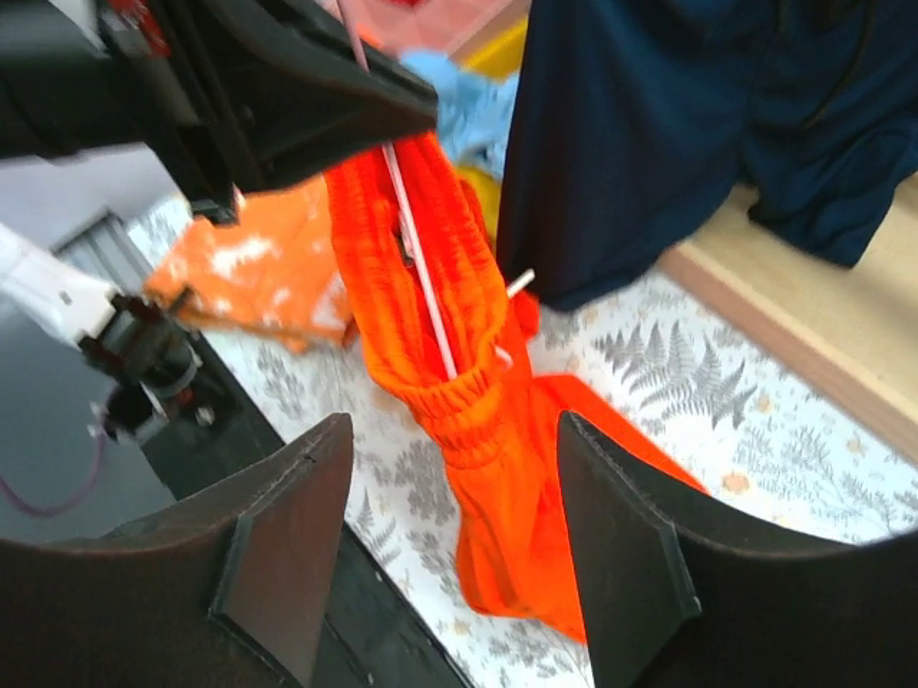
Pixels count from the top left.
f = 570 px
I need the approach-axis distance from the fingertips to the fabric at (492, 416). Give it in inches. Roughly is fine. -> ~3in
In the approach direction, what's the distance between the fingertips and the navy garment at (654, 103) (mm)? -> ~314mm
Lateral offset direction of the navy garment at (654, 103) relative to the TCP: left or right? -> right
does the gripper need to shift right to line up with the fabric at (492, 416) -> yes
